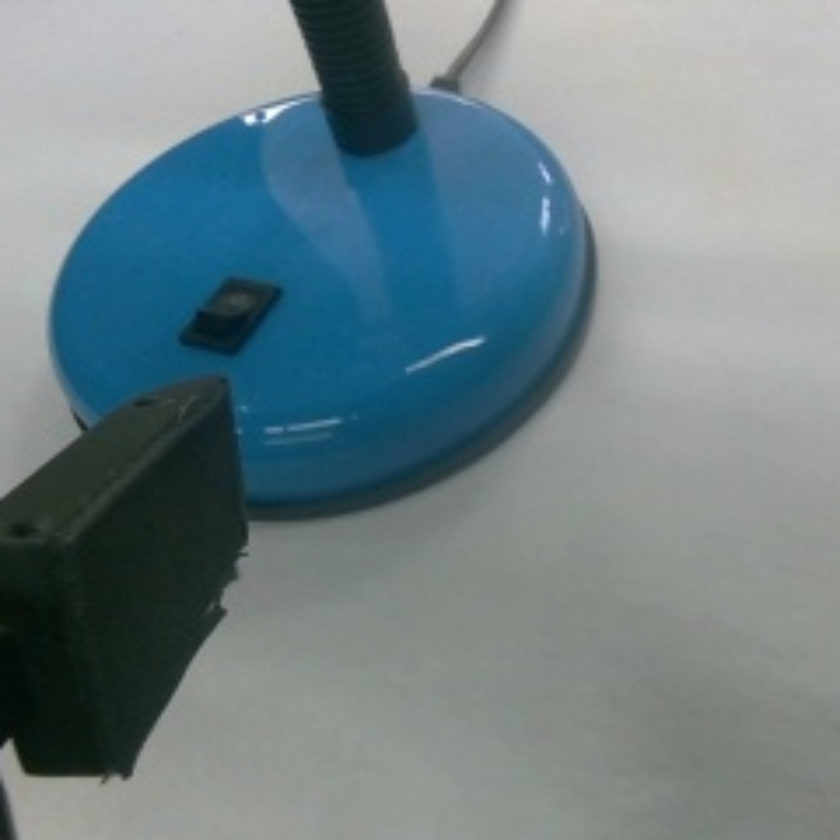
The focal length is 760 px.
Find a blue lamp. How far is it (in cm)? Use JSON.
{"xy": [341, 299], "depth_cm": 17.4}
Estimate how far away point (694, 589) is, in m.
0.148
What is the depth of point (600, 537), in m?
0.157
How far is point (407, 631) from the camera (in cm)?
15.0
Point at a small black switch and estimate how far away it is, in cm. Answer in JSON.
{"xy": [232, 316], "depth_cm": 17.0}
